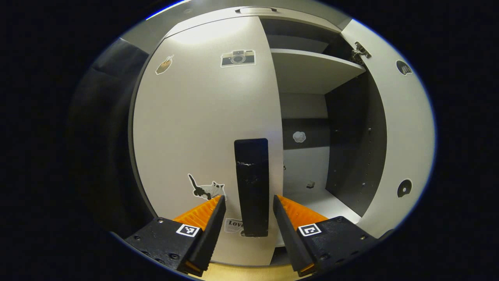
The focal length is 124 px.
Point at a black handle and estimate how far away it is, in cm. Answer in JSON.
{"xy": [252, 187], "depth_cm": 10.9}
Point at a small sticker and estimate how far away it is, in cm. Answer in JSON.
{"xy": [234, 224], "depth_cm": 15.2}
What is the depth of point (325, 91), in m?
0.324
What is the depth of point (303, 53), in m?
0.144
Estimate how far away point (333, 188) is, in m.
0.335
